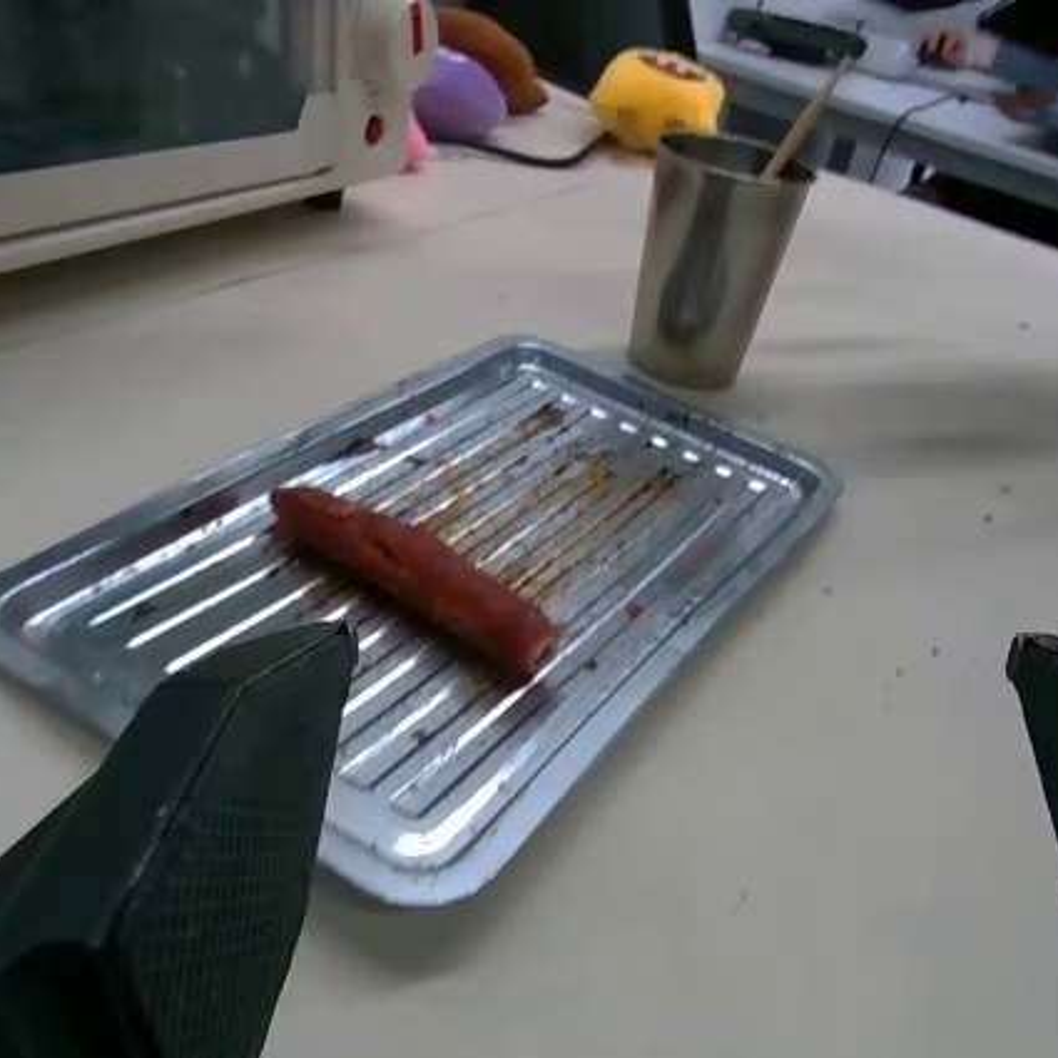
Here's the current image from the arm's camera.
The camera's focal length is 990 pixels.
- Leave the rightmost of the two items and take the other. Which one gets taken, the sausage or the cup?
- The sausage
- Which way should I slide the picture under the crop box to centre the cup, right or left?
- Left
